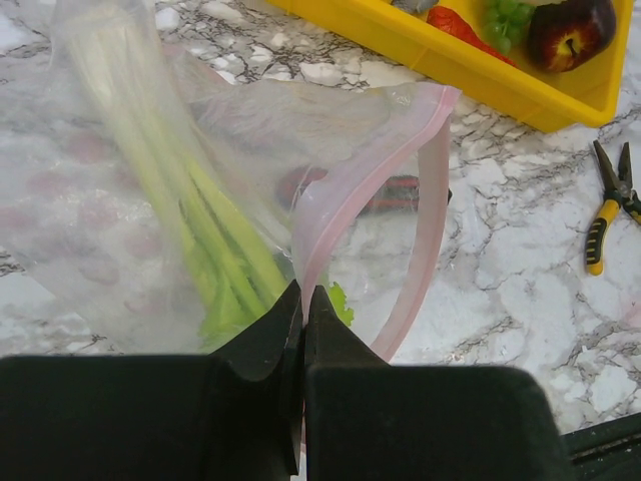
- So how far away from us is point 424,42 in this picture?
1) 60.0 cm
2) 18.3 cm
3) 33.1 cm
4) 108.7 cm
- 3
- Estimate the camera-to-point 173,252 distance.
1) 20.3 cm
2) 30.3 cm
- 2
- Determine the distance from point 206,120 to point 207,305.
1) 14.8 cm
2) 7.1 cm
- 1
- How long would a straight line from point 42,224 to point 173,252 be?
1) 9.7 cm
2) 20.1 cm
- 1
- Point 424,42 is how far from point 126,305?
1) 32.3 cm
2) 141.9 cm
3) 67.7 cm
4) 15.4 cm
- 1
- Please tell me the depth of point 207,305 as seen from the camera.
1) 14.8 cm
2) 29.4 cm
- 2
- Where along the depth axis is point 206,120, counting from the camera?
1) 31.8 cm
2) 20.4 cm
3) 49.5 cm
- 1
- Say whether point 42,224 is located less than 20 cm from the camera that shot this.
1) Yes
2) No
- 2
